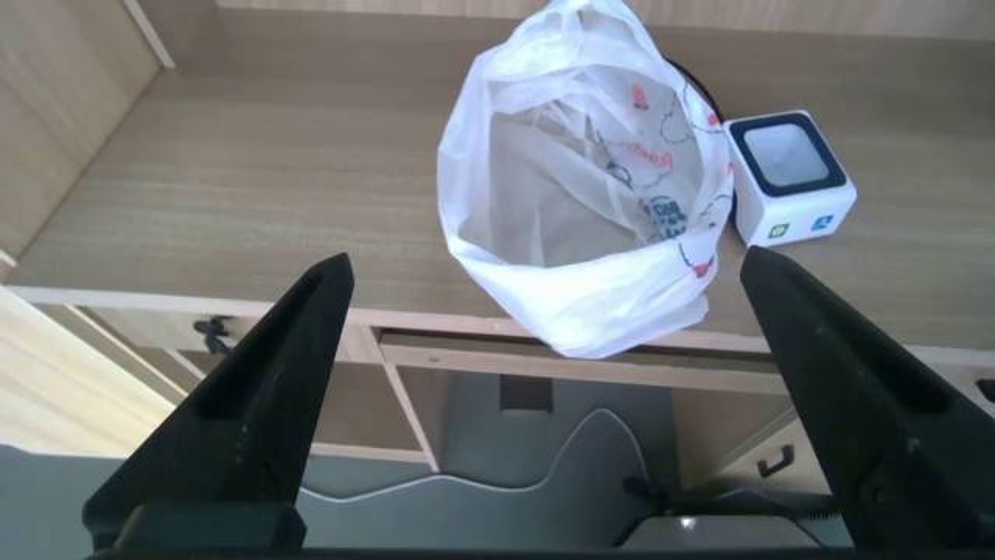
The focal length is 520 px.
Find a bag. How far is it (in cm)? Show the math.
Position in the image: (583, 187)
Edges: (476, 59), (705, 314)
Span in pixels = √((705 − 476)² + (314 − 59)²) = 343 px
Physical span ≈ 29.3 cm
Distance = focal length × physical span ÷ span in pixels = 520 × 29.3 ÷ 343 = 44.4 cm
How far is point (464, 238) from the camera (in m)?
0.352
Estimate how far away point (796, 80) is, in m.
0.595
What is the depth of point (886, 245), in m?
0.460
